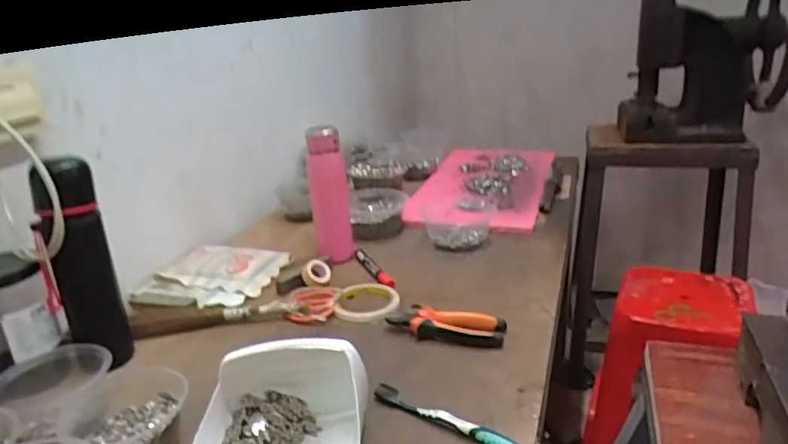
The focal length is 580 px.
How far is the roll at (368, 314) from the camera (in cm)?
83.9
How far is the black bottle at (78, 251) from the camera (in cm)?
67.1
